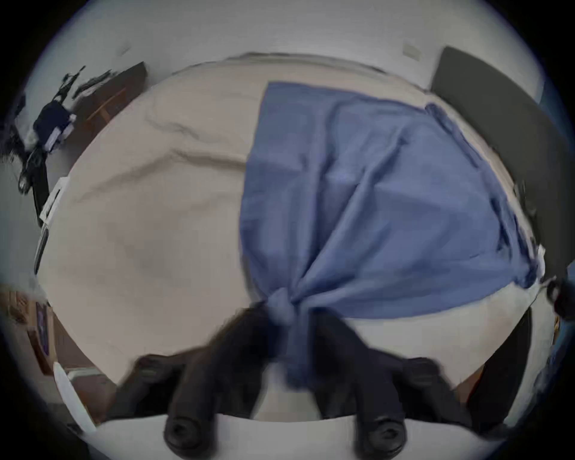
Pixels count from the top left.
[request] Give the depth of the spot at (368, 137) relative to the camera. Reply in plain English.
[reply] Its depth is about 218 mm.
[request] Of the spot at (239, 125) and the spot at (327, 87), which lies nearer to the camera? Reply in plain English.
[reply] the spot at (239, 125)
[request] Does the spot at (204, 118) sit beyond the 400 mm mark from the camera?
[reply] No
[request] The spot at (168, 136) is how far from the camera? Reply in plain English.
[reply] The depth is 205 mm.
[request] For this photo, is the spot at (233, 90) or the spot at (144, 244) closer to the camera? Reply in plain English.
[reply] I'd say the spot at (144, 244).
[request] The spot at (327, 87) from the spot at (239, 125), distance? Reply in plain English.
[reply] About 284 mm.
